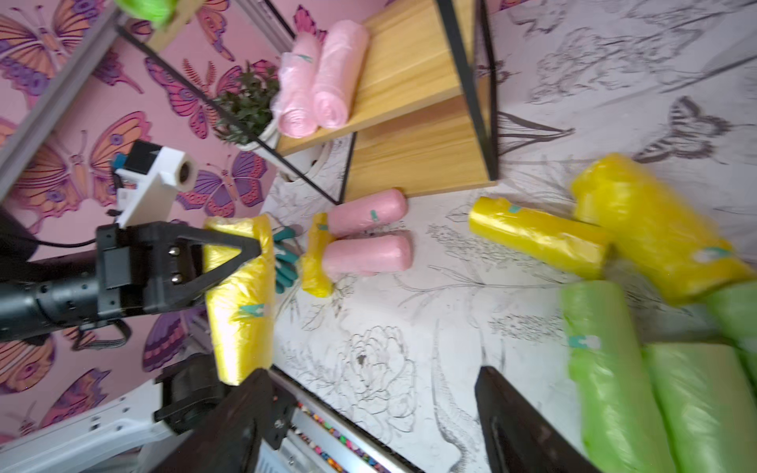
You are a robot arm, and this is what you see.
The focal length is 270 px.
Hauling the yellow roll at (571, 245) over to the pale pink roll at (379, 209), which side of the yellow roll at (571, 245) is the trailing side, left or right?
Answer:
Right
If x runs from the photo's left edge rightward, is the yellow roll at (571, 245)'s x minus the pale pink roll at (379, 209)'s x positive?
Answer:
Yes
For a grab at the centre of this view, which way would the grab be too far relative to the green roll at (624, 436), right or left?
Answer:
Left
